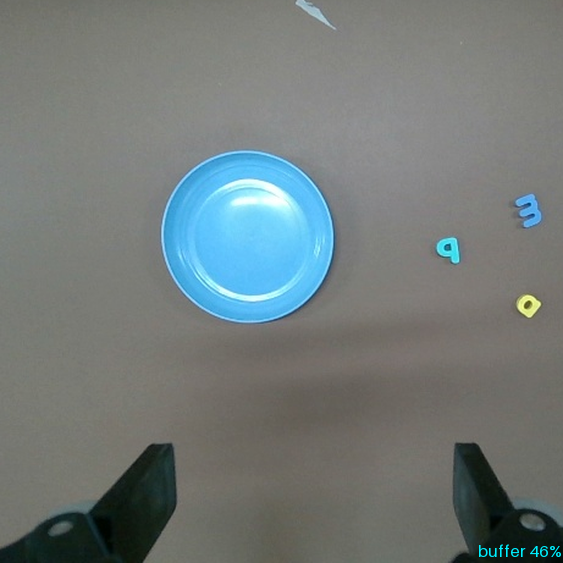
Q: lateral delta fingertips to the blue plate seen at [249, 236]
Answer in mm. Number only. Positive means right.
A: -104
